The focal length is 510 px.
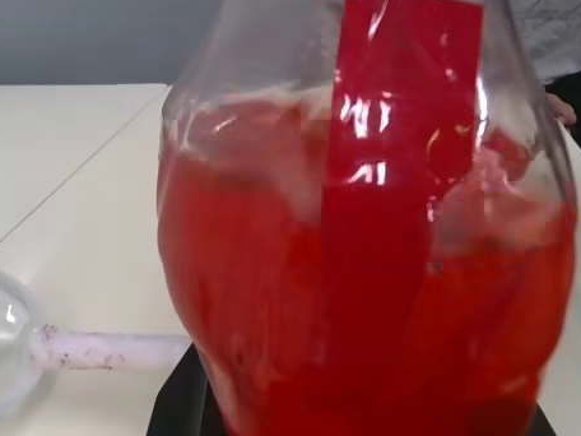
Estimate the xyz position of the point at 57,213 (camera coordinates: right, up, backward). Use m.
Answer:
(-0.164, 0.003, -0.350)

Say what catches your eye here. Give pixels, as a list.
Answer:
- red drink [368,370]

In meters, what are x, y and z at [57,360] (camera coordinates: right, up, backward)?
(-0.079, -0.049, -0.166)

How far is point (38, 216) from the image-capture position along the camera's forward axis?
1.141 ft

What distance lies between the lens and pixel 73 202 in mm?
364

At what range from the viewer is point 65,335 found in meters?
0.169

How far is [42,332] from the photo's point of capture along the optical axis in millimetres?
168

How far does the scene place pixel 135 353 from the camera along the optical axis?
16.9 cm

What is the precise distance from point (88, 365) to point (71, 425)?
52mm

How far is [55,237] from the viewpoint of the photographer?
32.4 centimetres

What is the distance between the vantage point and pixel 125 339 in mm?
171

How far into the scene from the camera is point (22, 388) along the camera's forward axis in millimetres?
196
